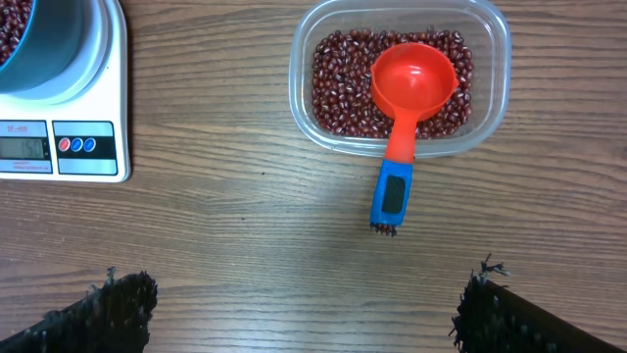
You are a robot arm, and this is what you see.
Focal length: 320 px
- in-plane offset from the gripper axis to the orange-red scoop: Right: 9cm / up: 3cm
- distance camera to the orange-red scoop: 27cm
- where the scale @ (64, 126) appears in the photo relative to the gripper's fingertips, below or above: Above
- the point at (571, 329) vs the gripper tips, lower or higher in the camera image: Lower
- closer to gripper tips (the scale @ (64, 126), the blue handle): The blue handle
